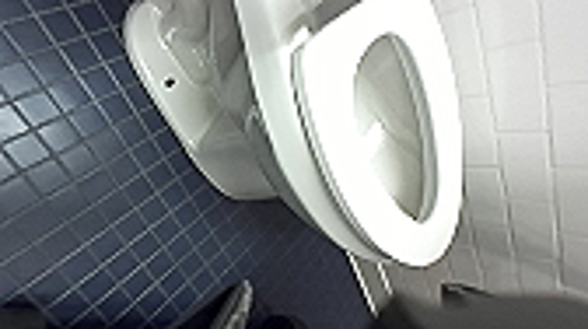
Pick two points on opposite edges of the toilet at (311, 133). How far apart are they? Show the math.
Physical span ≈ 54.7 cm
Endpoints: (176, 133), (460, 133)
Apparent span = 460 − 176 = 284 px
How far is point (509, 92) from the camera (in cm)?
53.1
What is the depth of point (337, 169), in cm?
36.8
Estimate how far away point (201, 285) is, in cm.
70.1
